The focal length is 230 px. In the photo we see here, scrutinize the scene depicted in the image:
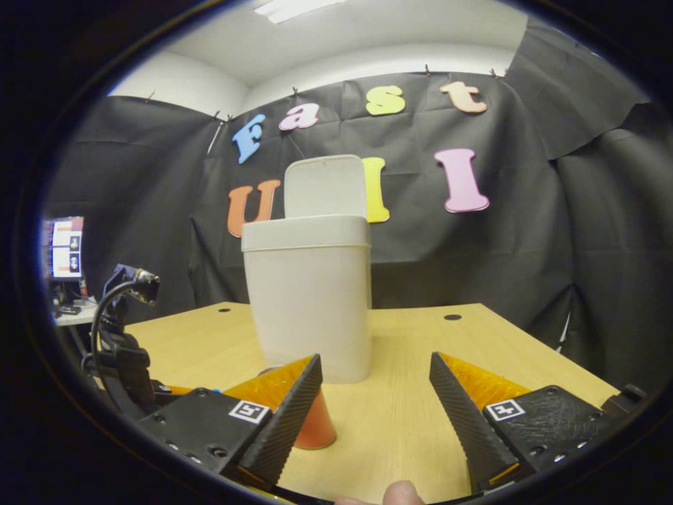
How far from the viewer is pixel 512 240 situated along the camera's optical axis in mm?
614

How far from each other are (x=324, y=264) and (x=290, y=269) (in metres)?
0.05

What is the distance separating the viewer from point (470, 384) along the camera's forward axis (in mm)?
82

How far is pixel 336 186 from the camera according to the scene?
1.614ft

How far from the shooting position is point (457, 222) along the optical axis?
0.70m

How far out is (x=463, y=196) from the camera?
683mm

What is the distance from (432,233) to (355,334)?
0.57 metres

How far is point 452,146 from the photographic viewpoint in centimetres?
71.5

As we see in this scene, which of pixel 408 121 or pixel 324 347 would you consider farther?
pixel 408 121

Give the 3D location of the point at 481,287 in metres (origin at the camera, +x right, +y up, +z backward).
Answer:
(0.509, -0.139, -0.662)

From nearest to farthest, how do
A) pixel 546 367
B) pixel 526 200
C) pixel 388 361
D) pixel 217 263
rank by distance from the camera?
pixel 546 367
pixel 388 361
pixel 526 200
pixel 217 263

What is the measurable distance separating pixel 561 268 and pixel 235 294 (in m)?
1.45

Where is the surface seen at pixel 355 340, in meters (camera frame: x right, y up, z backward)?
(0.024, -0.148, -0.309)

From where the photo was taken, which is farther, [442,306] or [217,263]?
[217,263]

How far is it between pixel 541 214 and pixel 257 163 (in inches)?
52.36

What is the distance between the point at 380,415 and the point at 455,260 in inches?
25.40

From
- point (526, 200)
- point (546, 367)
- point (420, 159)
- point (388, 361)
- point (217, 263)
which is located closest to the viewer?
point (546, 367)

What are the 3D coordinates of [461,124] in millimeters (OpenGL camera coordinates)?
(496, 638, -698)

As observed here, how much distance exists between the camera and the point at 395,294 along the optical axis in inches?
30.49

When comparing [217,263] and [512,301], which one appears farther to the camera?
[217,263]

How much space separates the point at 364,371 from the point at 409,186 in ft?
2.39

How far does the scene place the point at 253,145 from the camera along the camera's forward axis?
1084 mm

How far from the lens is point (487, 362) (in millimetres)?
284
